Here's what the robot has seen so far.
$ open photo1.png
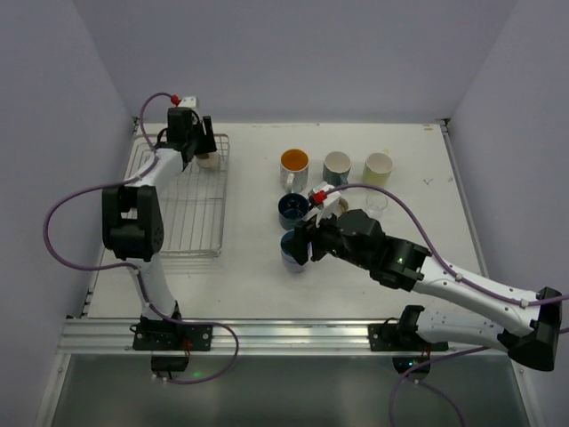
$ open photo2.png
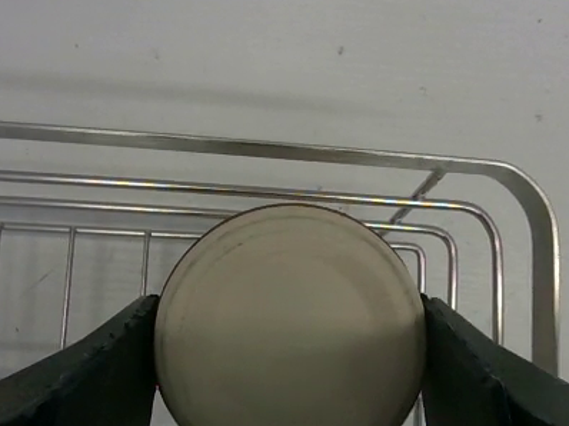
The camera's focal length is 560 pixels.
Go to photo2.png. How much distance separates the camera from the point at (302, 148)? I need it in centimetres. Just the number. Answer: 15.5
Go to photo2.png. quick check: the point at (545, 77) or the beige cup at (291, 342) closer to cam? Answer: beige cup at (291, 342)
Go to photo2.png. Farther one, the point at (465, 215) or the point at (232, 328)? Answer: point at (465, 215)
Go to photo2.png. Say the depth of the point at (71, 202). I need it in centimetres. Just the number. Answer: 26.0
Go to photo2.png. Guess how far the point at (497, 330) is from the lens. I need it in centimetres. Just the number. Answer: 18.4
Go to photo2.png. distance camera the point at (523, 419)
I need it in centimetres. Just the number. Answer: 7.0
